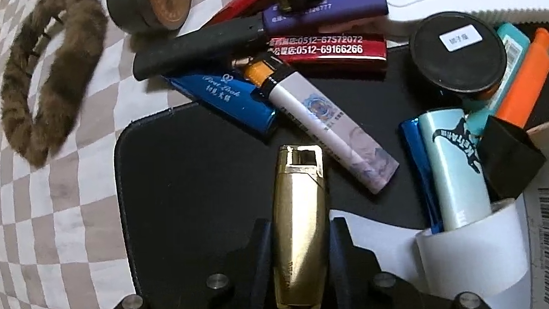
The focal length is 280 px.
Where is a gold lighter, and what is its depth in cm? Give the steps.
Position in the image: (299, 208)
Opposite edges: (273, 228), (326, 228)
Span in the image = 326 − 273 = 53 px
Actual span ≈ 2.1 cm
Depth = focal length × actual span ÷ span in the image = 280 × 2.1 ÷ 53 = 11.1 cm
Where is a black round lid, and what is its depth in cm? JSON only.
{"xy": [457, 50], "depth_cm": 10.5}
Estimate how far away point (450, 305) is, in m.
0.066
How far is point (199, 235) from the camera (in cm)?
12.7
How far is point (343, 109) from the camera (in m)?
0.130
